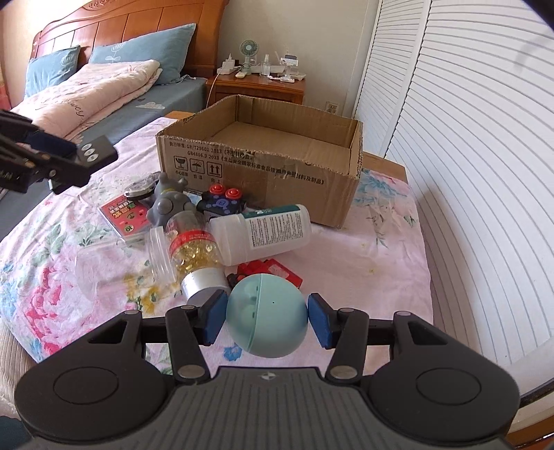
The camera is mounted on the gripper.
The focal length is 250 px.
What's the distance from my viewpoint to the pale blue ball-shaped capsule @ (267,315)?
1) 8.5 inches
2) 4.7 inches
2

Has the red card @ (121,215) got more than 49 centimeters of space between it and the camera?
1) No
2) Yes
1

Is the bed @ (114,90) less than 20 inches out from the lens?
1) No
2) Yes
1

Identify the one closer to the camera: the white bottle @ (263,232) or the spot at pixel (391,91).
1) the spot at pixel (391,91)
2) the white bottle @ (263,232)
2

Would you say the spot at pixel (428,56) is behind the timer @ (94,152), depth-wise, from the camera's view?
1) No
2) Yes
2

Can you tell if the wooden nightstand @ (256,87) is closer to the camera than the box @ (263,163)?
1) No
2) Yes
1

